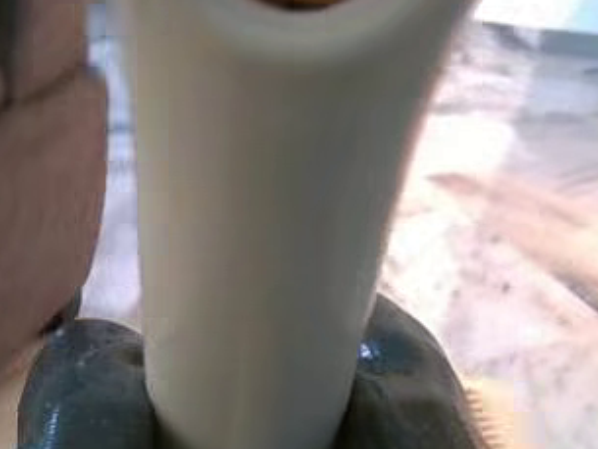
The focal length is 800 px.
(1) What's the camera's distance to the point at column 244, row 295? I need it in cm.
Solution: about 6.5 centimetres
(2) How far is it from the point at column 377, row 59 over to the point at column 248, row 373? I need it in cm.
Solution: about 2.8 centimetres
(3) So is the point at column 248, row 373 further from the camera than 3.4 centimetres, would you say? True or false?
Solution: true
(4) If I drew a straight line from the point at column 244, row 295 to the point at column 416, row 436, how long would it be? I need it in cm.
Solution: about 2.1 centimetres
